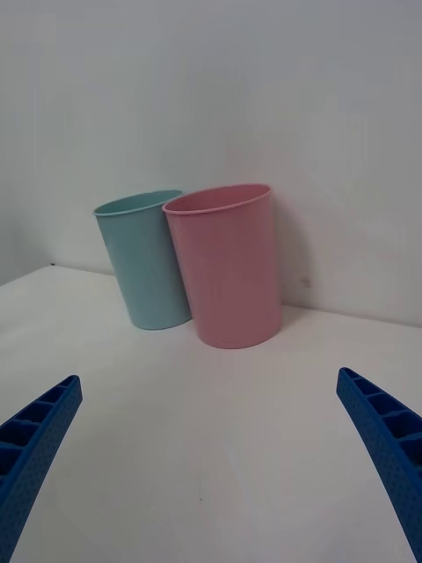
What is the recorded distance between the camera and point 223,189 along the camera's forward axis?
0.581m

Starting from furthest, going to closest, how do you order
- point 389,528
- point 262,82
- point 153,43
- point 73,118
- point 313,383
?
1. point 73,118
2. point 153,43
3. point 262,82
4. point 313,383
5. point 389,528

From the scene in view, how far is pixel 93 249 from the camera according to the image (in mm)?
953

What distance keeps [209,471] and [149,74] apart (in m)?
0.617

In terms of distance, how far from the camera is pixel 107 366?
1.820 ft

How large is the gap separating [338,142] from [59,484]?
1.769 ft

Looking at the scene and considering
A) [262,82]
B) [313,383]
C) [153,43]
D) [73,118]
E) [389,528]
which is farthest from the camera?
[73,118]

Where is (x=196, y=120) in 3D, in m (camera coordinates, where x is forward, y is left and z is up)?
(0.579, 0.018, 0.276)

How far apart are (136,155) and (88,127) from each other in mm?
150

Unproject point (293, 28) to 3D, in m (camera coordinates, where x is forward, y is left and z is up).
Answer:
(0.439, -0.110, 0.329)

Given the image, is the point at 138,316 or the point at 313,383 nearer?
the point at 313,383

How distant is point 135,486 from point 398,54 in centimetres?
55.4

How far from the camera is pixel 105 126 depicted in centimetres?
71.6

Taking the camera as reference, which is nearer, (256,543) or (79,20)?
(256,543)

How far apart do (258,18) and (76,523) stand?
2.071 feet

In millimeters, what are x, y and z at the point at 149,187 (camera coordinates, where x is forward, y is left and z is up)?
(715, 119, 199)

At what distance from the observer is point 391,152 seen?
1.428ft

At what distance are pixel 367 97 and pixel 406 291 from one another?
0.885ft

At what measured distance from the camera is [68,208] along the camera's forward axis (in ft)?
3.094

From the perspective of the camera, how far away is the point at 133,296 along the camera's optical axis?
0.616 meters

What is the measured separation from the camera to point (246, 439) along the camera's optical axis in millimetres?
381

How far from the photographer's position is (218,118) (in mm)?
555
